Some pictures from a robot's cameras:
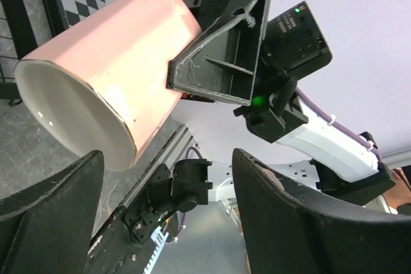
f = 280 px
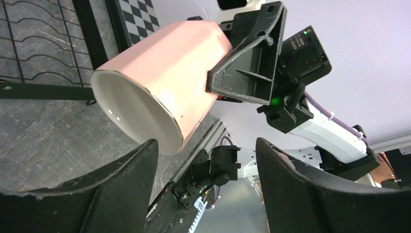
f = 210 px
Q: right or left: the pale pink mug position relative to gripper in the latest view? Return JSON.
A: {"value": "left"}
